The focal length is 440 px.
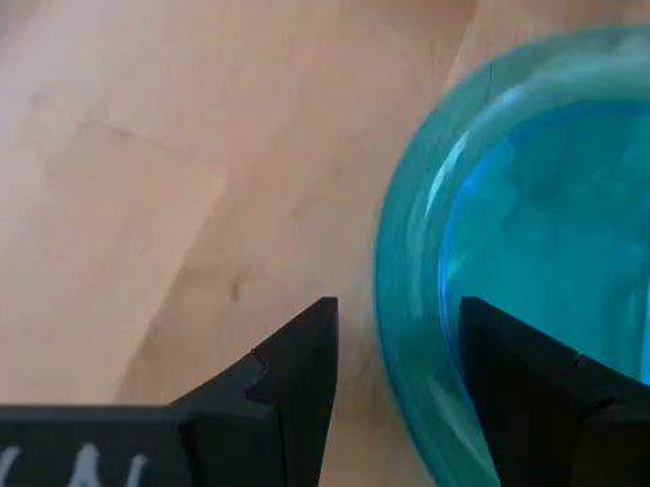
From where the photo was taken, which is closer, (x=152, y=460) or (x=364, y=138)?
(x=152, y=460)

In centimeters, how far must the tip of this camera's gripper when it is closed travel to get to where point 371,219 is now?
3.0

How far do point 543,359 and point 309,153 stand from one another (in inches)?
3.32

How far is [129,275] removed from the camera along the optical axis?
120 millimetres

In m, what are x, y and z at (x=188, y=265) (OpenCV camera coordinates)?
(-0.036, 0.006, 0.120)

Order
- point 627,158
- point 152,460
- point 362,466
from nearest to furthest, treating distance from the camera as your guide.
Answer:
point 152,460, point 362,466, point 627,158

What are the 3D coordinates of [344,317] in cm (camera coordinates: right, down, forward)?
(0.5, 1.9, 11.3)

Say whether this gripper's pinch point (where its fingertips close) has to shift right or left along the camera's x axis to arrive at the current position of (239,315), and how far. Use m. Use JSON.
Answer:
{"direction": "left", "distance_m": 0.041}

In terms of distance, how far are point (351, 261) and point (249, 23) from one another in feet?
0.282

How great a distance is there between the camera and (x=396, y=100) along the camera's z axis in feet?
0.433

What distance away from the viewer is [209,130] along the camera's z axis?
0.132 meters

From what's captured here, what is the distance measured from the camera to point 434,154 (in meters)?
0.125

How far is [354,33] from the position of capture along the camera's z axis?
0.141m

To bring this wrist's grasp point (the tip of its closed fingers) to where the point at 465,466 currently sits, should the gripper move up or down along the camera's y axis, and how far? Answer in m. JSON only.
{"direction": "down", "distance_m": 0.032}

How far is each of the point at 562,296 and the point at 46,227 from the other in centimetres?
14.1

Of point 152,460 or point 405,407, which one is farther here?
point 405,407

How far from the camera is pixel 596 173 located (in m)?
0.122

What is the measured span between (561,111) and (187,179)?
0.112 meters

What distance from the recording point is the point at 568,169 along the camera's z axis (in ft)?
0.401

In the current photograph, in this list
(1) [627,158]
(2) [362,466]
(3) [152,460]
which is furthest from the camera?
(1) [627,158]

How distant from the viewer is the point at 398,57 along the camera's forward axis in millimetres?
137

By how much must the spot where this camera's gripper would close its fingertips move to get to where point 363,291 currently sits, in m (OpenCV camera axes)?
(-0.009, -0.008, 0.007)

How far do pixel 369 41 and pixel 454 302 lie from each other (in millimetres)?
87

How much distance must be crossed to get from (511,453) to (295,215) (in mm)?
77

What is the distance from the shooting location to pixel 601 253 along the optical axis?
0.115 metres

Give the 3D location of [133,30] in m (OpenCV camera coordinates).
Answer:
(-0.061, -0.068, 0.145)

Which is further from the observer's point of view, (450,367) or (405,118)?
(405,118)
